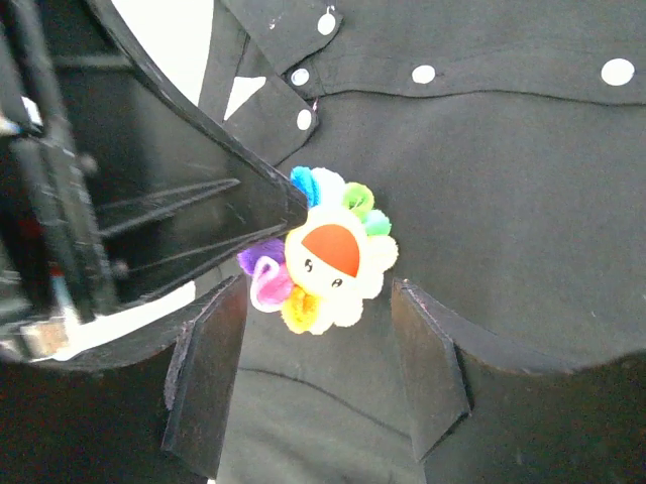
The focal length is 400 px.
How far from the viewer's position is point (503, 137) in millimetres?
196

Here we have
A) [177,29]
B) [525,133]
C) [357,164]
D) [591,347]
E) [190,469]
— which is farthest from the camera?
[177,29]

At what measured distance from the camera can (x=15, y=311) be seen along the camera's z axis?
3.09 inches

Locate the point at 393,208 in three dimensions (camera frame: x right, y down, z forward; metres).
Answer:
(0.037, -0.018, 0.215)

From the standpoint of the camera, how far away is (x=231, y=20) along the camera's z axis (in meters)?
0.270

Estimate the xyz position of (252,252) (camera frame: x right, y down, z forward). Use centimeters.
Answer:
(-3.0, 0.5, 16.7)

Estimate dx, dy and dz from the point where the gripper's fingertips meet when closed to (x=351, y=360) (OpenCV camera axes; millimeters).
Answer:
(18, 47, 67)

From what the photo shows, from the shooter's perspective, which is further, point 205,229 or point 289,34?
point 289,34

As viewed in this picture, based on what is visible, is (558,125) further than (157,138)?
Yes

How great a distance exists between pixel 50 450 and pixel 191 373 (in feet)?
0.131

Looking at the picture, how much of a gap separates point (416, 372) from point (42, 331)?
0.089 meters

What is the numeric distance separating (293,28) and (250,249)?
0.155 m

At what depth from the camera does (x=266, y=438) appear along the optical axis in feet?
0.754

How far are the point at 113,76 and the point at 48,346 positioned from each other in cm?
6.2

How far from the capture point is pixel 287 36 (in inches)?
9.53

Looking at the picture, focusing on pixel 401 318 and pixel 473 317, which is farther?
pixel 473 317

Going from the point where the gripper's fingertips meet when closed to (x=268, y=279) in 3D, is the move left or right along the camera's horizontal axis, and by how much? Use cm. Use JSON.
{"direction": "left", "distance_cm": 2.0}

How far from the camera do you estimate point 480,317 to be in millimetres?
191

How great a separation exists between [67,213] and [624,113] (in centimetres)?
21.9

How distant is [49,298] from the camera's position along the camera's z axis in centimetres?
8.8

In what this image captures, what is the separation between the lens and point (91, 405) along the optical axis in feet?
0.170

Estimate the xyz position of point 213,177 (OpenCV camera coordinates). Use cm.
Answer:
(-3.4, -1.9, 12.1)

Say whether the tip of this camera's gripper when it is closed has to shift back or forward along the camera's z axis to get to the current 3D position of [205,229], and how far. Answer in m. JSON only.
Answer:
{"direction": "back", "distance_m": 0.024}

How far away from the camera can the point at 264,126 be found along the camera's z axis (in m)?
0.241

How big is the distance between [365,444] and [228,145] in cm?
16.7

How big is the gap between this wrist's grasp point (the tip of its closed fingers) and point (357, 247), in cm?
2.8

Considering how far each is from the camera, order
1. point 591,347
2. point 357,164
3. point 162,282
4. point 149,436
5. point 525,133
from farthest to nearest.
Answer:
point 357,164 > point 525,133 > point 591,347 > point 162,282 > point 149,436
